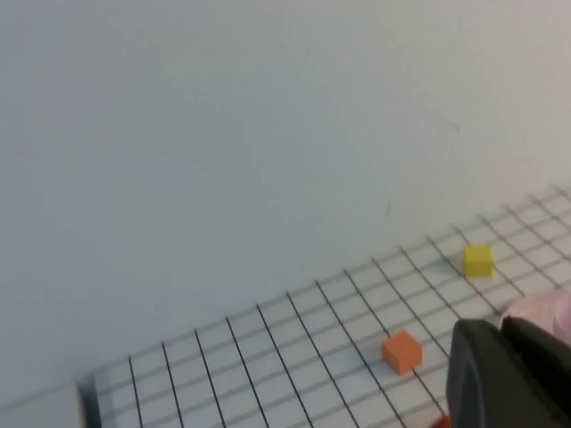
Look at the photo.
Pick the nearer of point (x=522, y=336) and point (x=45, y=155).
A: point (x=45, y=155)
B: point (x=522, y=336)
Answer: B
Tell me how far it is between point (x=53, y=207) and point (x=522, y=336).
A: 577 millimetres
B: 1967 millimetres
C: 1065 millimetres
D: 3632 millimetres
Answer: A
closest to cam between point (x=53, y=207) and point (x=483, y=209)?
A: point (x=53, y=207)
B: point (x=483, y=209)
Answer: A
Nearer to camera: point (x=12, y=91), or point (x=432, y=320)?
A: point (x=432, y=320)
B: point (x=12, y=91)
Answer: B
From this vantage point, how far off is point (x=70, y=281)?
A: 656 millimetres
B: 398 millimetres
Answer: A
